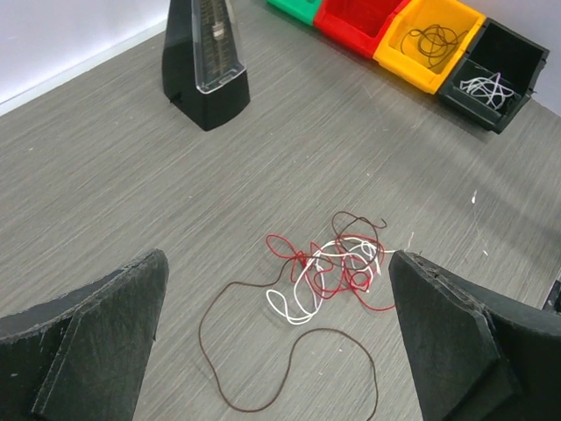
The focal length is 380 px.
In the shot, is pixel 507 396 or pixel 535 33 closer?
pixel 507 396

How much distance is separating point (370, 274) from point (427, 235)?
0.346 feet

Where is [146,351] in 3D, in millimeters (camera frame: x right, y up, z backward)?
(-44, -47, -127)

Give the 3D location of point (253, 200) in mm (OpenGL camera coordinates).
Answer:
(-35, 13, -504)

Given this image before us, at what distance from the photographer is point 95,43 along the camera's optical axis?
23.12 inches

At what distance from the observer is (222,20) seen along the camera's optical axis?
450mm

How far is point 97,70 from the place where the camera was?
57.3 cm

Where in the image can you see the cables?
[323, 267]

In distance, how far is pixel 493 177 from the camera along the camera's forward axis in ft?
1.89

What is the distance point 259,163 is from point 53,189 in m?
0.26

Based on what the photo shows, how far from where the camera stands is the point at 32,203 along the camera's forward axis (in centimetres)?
46.4

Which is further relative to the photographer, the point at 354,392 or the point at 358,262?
the point at 358,262

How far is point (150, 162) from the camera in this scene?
51.1cm

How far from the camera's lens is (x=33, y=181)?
47.7 centimetres

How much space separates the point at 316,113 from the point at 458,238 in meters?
0.28

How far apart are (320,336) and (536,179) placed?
0.44 meters

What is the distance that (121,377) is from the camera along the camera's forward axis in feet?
0.35

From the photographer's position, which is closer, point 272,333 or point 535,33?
point 272,333
